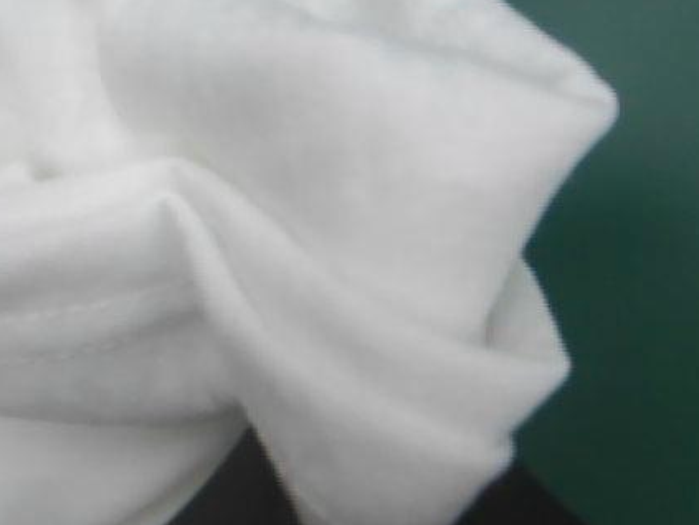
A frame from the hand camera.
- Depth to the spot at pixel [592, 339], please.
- Looks like 15.2 centimeters.
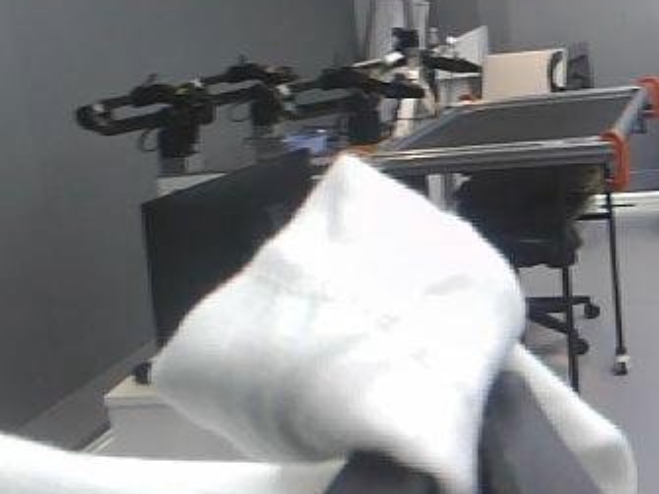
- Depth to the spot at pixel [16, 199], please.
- Looks like 370.5 centimeters.
